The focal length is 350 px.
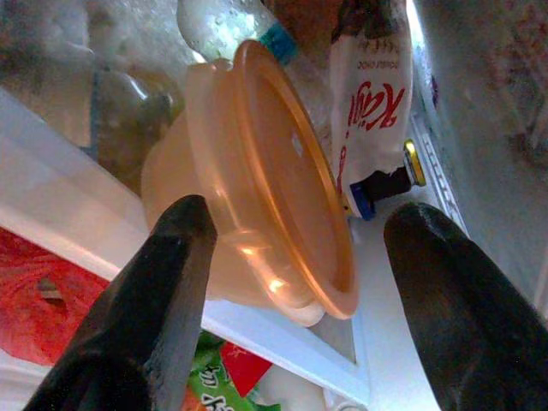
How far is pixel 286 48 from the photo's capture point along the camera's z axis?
0.738 feet

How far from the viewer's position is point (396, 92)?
0.315m

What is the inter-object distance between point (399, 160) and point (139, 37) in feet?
0.866

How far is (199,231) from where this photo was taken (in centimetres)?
8.9

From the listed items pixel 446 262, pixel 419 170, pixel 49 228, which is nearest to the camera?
pixel 446 262

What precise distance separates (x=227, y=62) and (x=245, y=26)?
11.8 cm

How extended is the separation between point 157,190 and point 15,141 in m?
0.049

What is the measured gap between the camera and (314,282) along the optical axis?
0.117 m

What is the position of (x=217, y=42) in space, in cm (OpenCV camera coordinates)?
(-3.8, -10.6, 22.5)

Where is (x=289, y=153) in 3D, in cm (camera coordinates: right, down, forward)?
(0.7, -2.6, 17.9)

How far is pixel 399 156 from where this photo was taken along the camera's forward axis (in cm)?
35.9

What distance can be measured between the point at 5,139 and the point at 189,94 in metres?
0.053

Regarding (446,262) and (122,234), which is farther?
(122,234)

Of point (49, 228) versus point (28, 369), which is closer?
point (49, 228)

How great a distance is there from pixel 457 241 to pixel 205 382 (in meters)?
0.349

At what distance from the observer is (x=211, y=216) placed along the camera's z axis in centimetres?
10.5

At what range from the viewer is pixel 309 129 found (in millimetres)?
206

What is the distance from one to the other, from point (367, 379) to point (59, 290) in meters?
0.311

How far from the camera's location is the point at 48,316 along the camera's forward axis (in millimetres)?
237

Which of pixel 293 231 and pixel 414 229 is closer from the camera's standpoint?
pixel 414 229

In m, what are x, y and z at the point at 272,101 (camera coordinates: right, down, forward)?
(-0.002, -0.049, 0.164)

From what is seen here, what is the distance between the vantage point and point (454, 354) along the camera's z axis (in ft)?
0.221

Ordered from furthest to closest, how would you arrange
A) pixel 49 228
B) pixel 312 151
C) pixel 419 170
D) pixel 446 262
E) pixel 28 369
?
pixel 419 170, pixel 28 369, pixel 312 151, pixel 49 228, pixel 446 262
